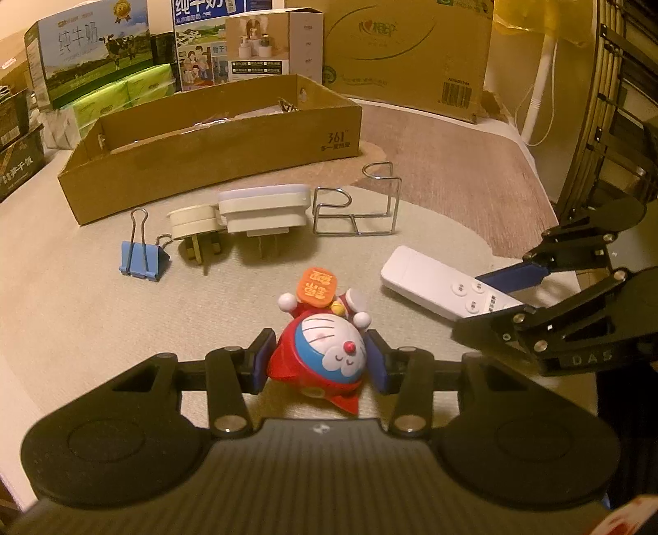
Of the surface at x=288, y=485 and the surface at x=478, y=105, the one in front from the camera's view is the surface at x=288, y=485.
From the viewpoint of this photo, the surface at x=560, y=327 is 11.2 centimetres away.
Seen from the camera, the surface at x=90, y=359 lies at a depth of 15.5 centimetres.
The surface at x=111, y=363 has a depth from the camera of 15.5 centimetres.
The surface at x=106, y=54 is at a depth of 39.5 centimetres.
The camera is separated from the surface at x=427, y=394 by 7.1 centimetres.
As the crow flies, the surface at x=427, y=394 to the surface at x=560, y=327 is 9.6 centimetres.
